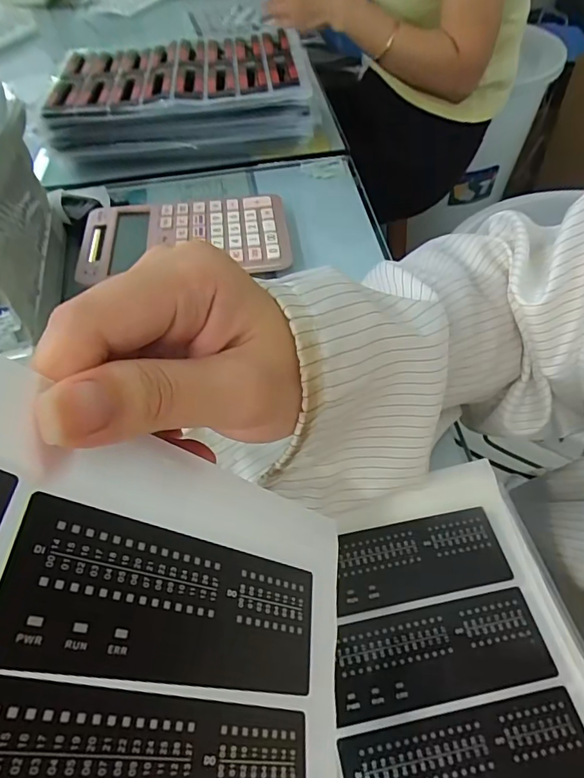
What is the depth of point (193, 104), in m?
0.537
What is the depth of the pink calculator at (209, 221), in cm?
43.8
